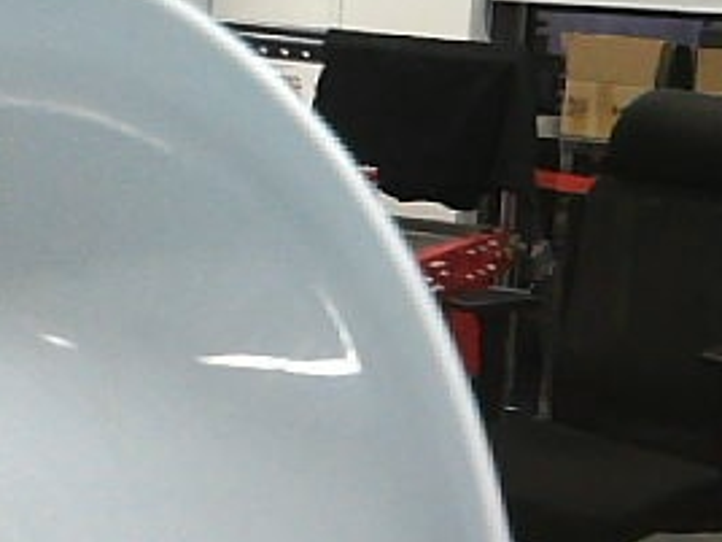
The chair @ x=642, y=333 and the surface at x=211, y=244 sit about 2296 mm from each other.
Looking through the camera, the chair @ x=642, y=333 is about 2394 mm away.
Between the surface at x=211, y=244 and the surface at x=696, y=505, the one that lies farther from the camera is the surface at x=696, y=505.
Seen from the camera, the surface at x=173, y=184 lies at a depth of 164 mm.
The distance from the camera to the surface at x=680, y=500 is 2116 mm.
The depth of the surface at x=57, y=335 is 172 mm.
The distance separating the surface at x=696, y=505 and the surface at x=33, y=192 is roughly 2099 mm.
